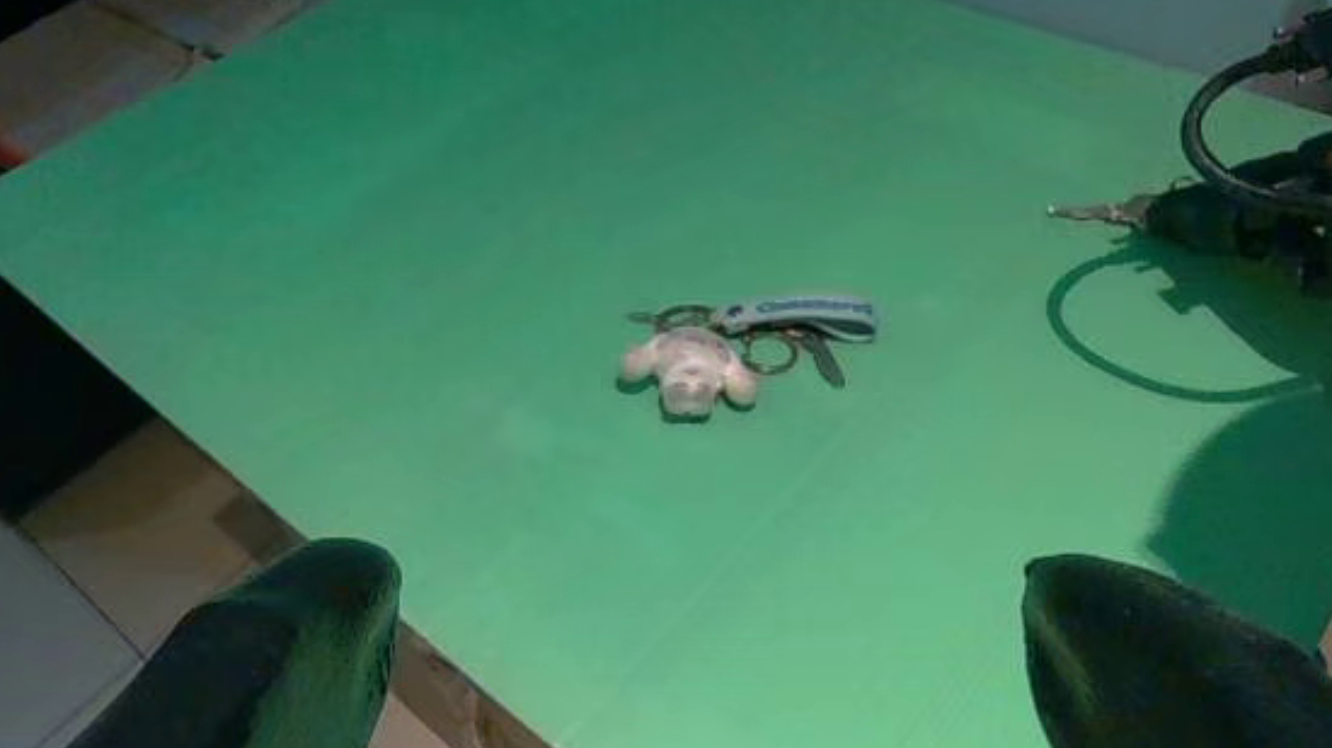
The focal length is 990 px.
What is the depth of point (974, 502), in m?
0.336
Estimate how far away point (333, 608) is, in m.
0.082
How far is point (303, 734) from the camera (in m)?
0.074
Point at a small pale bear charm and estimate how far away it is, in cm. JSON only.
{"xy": [698, 369], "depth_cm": 35.4}
